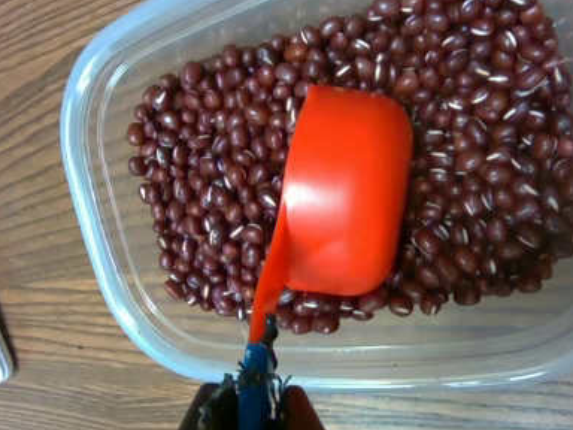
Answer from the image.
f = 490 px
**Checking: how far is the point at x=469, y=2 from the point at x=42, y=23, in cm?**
21.0 centimetres

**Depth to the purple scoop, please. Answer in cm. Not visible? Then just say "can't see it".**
can't see it

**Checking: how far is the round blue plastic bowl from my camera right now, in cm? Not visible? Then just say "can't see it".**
can't see it

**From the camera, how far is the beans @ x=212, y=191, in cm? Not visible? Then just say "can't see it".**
15.8 centimetres

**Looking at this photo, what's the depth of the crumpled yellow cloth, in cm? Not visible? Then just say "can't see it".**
can't see it

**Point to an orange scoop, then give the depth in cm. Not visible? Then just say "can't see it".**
x=346, y=191, 13.1 centimetres

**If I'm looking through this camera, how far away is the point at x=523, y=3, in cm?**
12.6 centimetres

